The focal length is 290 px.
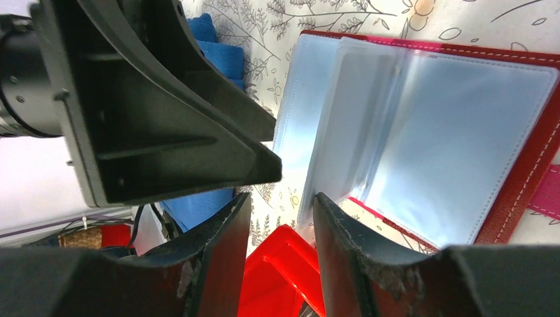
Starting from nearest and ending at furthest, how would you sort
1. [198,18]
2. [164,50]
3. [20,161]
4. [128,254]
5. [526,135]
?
[526,135]
[164,50]
[198,18]
[20,161]
[128,254]

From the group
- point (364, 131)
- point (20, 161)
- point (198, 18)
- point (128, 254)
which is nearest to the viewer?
point (364, 131)

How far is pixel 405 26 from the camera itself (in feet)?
0.509

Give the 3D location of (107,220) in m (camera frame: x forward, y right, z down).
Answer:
(0.726, -0.449, 0.150)

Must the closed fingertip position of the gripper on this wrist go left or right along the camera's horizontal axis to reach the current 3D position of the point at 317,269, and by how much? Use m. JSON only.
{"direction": "right", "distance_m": 0.024}

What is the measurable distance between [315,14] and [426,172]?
0.132 metres

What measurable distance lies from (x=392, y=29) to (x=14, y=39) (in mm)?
193

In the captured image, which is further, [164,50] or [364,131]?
[164,50]

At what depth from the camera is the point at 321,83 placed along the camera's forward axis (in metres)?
0.195

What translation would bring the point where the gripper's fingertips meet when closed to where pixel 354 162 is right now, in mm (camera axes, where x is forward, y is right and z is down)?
(15, 42, -18)

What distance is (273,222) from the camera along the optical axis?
0.276 meters

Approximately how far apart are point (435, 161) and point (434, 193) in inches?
0.67

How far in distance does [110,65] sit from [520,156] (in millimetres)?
177

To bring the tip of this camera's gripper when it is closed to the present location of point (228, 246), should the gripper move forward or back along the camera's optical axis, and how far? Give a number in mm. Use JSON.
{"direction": "back", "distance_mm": 58}

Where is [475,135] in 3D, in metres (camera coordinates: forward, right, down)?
(0.135, 0.092, -0.013)

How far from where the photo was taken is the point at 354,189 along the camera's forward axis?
0.188 metres

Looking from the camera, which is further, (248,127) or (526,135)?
(248,127)

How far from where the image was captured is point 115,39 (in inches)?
4.12

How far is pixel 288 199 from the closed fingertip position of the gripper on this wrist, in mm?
106

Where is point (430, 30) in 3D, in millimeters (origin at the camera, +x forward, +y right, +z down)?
(146, 76, -68)

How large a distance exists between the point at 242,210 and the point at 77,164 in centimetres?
7.0

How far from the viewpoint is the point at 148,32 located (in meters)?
0.175

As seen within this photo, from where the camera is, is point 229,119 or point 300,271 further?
point 300,271

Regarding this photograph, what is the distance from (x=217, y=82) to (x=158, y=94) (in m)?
0.079

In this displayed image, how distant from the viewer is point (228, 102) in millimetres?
200

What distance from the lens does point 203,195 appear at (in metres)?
0.317

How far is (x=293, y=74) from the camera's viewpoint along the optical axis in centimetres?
21.4
